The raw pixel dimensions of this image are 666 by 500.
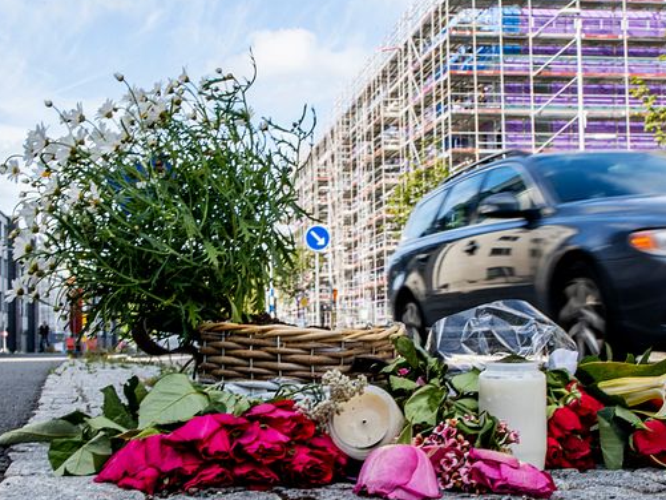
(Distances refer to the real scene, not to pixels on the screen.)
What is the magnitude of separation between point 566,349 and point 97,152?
64.4 inches

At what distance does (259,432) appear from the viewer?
2.61m

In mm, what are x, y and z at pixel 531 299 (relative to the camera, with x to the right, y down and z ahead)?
(1236, 311, 6637)

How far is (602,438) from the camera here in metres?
2.96

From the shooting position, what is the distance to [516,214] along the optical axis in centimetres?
680

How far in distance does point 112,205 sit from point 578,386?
62.8 inches

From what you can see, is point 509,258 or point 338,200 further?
point 338,200

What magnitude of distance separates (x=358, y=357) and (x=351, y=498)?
0.74 m

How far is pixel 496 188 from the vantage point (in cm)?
754

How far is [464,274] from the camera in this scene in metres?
7.47

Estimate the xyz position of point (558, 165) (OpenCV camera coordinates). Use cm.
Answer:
(153, -57, 721)

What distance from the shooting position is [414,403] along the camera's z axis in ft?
9.46

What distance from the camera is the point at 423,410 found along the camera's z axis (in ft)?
9.38

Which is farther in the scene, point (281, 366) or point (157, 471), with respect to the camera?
point (281, 366)

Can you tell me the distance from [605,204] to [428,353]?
3.49m

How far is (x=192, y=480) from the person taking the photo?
253 centimetres

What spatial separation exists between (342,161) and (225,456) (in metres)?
72.8

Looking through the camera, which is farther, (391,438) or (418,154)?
(418,154)

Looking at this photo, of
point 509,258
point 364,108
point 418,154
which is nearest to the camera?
point 509,258

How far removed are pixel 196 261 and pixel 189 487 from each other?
111 cm

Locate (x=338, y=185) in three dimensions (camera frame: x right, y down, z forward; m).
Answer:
(0.39, -4.64, 76.84)

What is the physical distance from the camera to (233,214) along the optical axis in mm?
3583

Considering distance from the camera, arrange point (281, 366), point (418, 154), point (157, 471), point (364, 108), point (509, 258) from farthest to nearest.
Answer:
point (364, 108), point (418, 154), point (509, 258), point (281, 366), point (157, 471)
